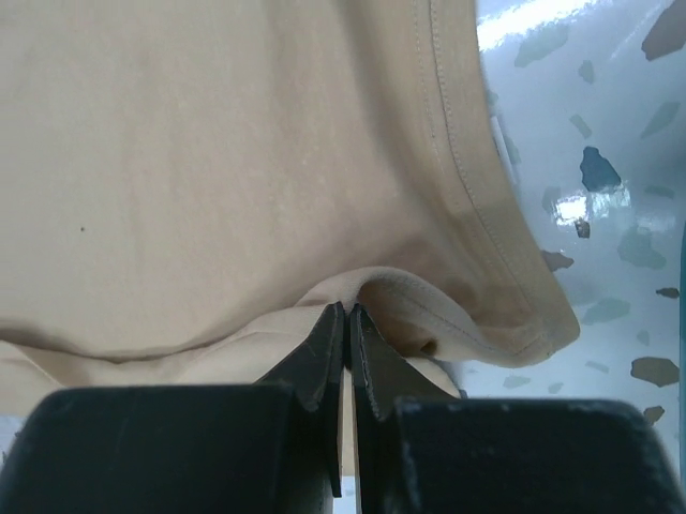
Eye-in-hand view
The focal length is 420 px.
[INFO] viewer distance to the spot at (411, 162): 0.197 meters.
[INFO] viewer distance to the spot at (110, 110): 0.235 meters.
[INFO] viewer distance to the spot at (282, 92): 0.203 meters.
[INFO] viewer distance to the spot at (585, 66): 0.157 meters.
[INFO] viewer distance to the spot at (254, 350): 0.237 meters.
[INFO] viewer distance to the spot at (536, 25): 0.157 meters.
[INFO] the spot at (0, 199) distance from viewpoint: 0.295 meters.
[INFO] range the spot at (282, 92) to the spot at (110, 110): 0.107 meters.
